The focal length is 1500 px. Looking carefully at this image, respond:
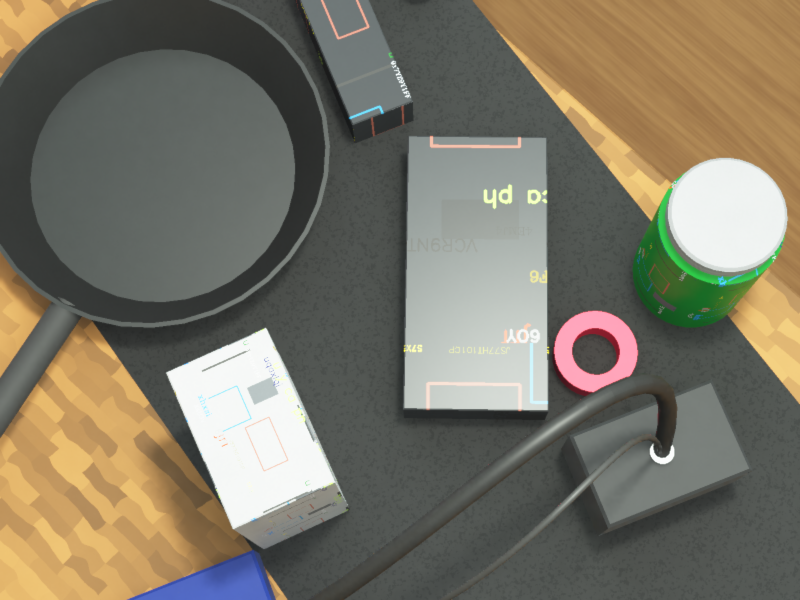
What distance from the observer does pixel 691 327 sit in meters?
1.018

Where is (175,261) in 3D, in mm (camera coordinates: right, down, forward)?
(-155, -27, 1033)

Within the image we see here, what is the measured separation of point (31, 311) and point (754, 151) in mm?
1136

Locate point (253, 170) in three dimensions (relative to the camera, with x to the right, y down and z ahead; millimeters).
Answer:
(-103, -91, 1047)

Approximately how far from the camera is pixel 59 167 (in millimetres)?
1051

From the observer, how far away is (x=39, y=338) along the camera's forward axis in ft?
3.200

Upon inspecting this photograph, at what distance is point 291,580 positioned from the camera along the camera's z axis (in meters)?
0.984

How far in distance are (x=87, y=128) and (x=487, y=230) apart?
0.295 metres

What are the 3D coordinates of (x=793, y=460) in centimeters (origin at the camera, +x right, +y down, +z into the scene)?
(26.2, 10.7, 99.6)

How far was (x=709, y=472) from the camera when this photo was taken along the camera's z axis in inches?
36.65

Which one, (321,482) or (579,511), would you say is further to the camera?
(579,511)

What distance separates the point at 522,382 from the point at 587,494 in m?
0.083

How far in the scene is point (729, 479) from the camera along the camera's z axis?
0.931m

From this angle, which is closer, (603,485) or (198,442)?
(198,442)

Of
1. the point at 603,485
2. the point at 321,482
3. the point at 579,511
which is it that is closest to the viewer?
the point at 321,482

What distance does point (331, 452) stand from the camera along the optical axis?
1004 mm

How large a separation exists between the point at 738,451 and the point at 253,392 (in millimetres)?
309

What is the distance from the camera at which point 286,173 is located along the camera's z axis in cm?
104.6

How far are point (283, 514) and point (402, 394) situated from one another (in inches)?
6.62

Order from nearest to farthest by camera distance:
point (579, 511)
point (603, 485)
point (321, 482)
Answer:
point (321, 482) < point (603, 485) < point (579, 511)

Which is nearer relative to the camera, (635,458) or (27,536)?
(635,458)

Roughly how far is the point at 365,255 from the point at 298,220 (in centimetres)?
5.5

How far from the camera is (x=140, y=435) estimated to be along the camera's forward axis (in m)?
1.009
